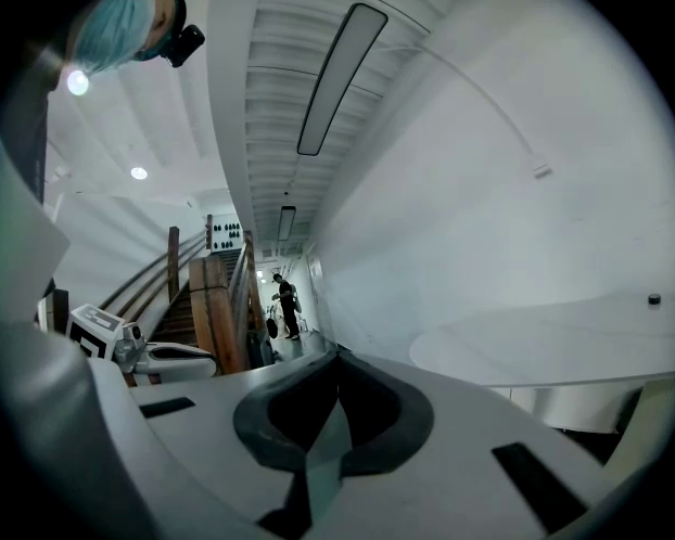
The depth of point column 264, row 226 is 3.052 m.
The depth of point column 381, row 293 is 1.577 m.
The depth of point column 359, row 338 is 2.108 m.
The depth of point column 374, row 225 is 1.522 m.
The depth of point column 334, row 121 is 1.309 m.
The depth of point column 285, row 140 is 1.412 m.
